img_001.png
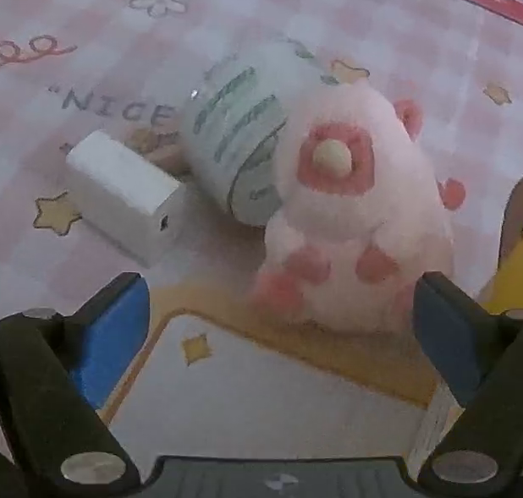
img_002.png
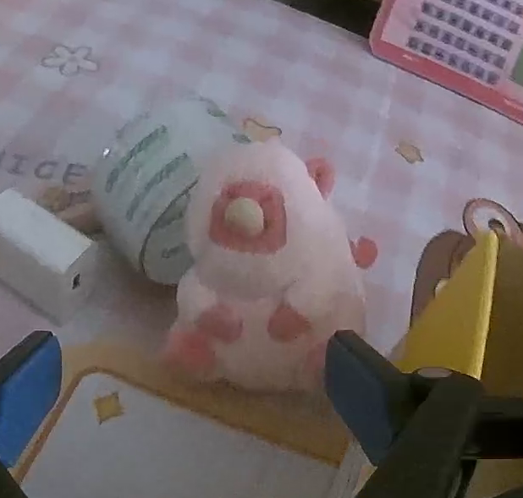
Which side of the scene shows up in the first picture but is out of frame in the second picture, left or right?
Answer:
left
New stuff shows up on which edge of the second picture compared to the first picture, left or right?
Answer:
right
